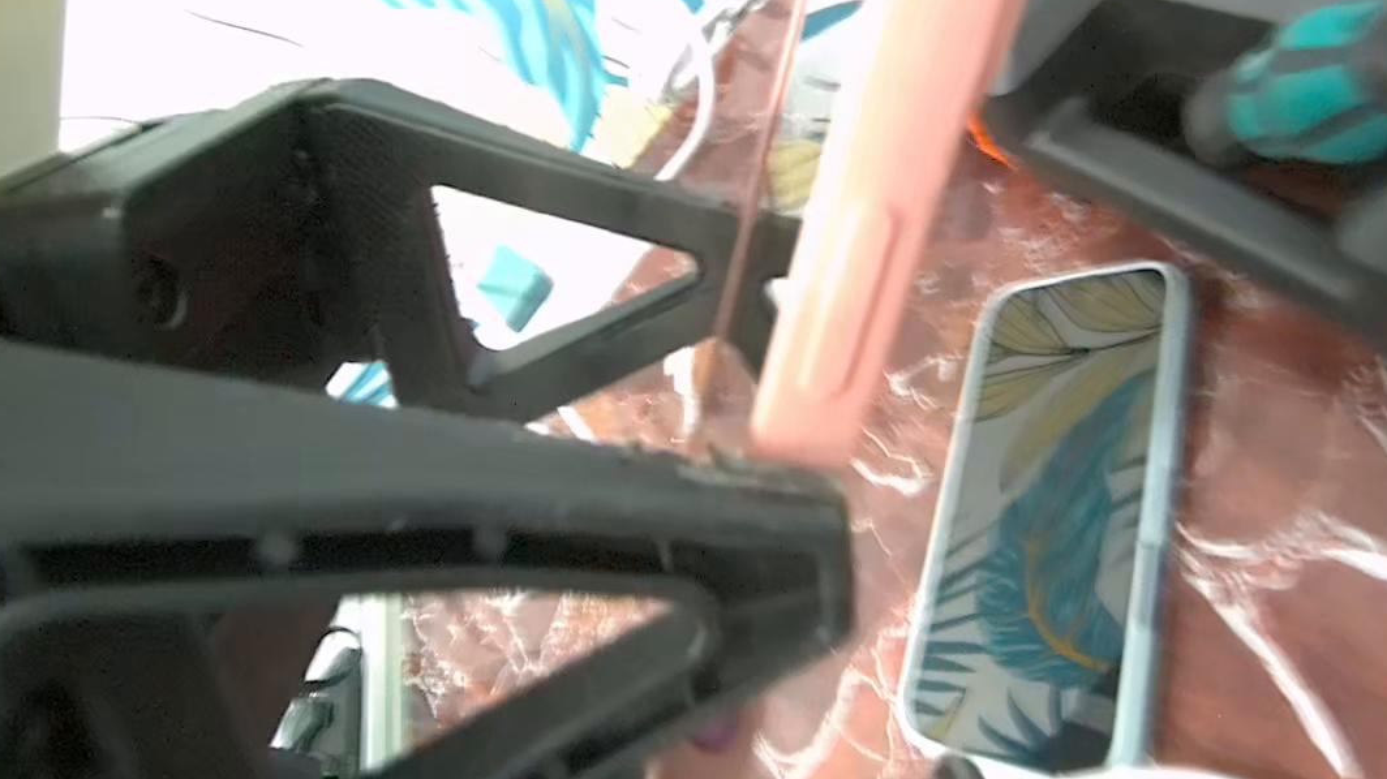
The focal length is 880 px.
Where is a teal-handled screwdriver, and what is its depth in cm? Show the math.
Pixel: (1360, 74)
Endpoints: (1301, 16), (1351, 163)
Size in the image = √((1351 - 1301)² + (163 - 16)²) = 155 px
Actual size ≈ 2.8 cm
Depth = focal length · actual size / size in the image = 880 · 2.8 / 155 = 15.9 cm
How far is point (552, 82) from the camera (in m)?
0.674
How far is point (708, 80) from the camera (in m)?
0.631
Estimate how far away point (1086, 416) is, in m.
0.282
